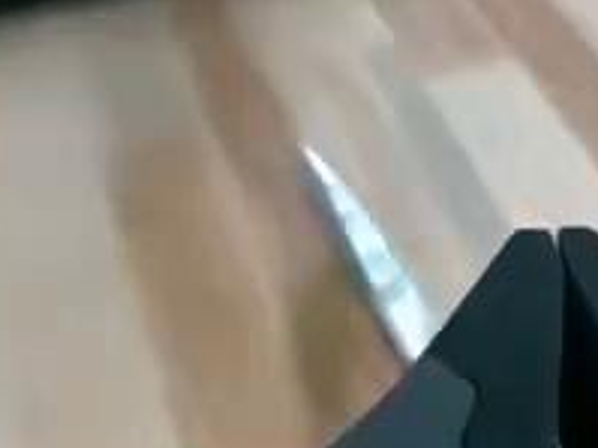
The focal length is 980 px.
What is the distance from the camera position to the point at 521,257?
9.5 cm

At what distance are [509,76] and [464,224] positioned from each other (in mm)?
83

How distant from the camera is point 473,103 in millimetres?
388

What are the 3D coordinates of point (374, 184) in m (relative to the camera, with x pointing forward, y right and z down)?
(0.365, 0.029, -0.015)

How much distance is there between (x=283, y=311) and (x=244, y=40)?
0.140 meters

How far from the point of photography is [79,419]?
1.035 ft

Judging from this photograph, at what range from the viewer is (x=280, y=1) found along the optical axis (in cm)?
43.6

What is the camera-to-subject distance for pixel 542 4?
0.426 meters

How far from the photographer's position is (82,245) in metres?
0.358

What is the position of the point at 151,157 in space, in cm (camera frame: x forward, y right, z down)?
(38.1, -5.4, -2.6)

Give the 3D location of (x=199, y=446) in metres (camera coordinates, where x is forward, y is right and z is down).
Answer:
(0.306, -0.027, 0.065)

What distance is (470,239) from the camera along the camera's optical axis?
13.57 inches

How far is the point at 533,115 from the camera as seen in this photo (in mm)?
381

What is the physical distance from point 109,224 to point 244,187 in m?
0.049

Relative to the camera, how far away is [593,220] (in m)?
0.345

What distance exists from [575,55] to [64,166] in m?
0.211

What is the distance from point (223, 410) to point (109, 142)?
12.7 cm

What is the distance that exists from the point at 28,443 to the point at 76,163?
0.113m
